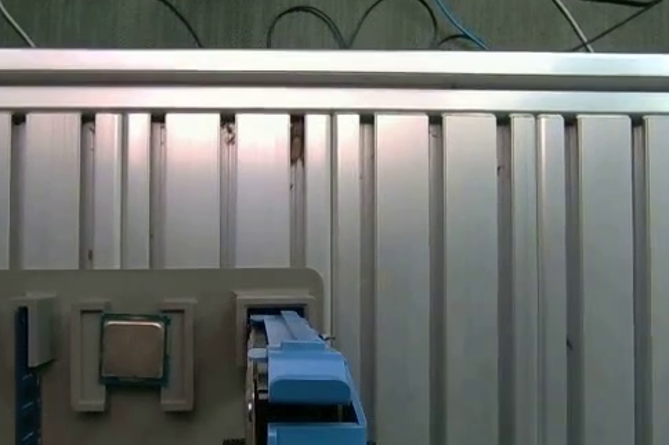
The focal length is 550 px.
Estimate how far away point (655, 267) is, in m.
0.317
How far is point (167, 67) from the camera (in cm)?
31.4
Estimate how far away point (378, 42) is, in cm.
117.1
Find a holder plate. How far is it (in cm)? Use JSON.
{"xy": [194, 442], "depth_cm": 30.1}
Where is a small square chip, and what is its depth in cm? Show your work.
Pixel: (134, 348)
Endpoints: (133, 382), (135, 315)
Apparent size = √((135 − 133)² + (382 − 315)²) = 67 px
Physical size ≈ 3.6 cm
Depth = focal length × physical size / apparent size = 550 × 3.6 / 67 = 29.6 cm
